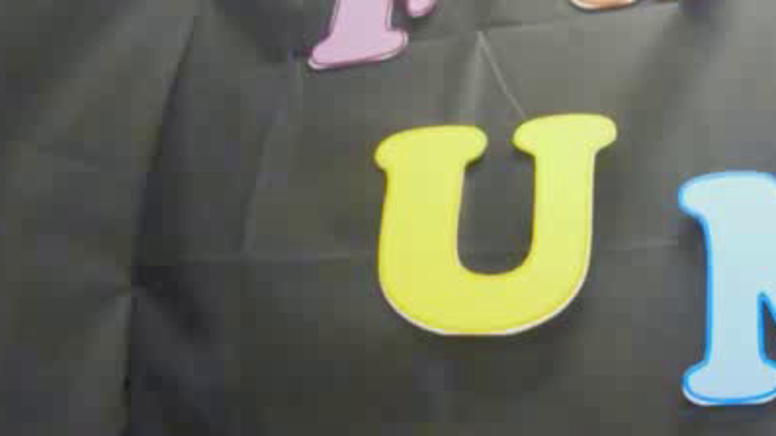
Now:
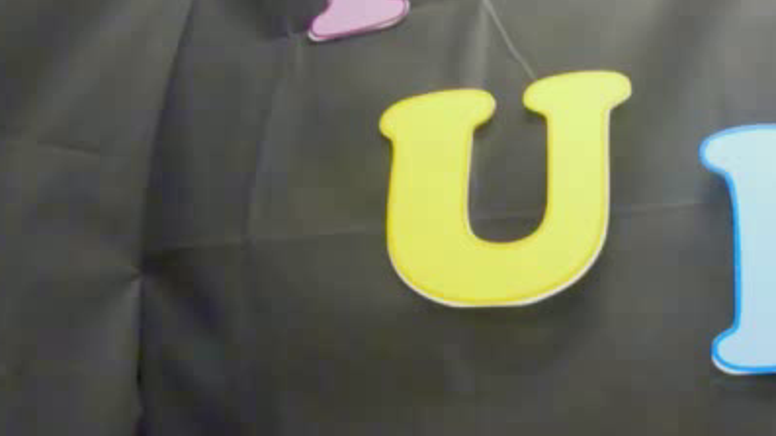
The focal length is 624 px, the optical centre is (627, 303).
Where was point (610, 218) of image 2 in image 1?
[592, 255]
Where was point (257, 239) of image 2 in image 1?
[250, 259]
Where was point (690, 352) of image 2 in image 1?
[662, 384]
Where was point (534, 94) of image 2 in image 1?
[524, 134]
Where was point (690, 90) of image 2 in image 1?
[672, 135]
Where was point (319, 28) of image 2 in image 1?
[319, 56]
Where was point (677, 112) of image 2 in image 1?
[658, 155]
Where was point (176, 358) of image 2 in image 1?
[164, 370]
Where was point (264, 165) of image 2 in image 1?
[260, 187]
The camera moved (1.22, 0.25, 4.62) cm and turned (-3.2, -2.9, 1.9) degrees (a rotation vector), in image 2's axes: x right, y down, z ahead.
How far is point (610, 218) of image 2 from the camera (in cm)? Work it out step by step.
Same point in image 1: (592, 255)
Lens distortion: too large to triangulate
Depth by eye ≈ 75.9 cm
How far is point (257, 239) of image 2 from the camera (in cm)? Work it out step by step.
Same point in image 1: (250, 259)
Lens distortion: too large to triangulate
Depth by eye ≈ 82.4 cm
